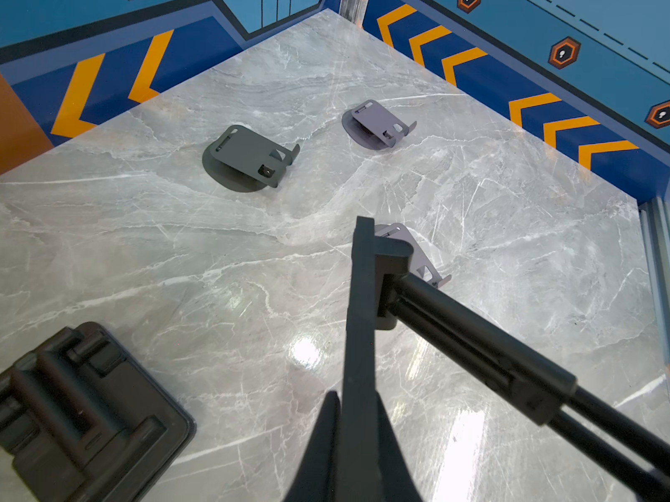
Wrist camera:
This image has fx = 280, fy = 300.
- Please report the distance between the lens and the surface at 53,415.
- 0.176 m
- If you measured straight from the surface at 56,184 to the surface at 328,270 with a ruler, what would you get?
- 0.260 m
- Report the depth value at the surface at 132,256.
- 0.257 m
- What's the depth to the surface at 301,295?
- 0.272 m
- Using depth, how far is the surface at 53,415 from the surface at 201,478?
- 0.094 m
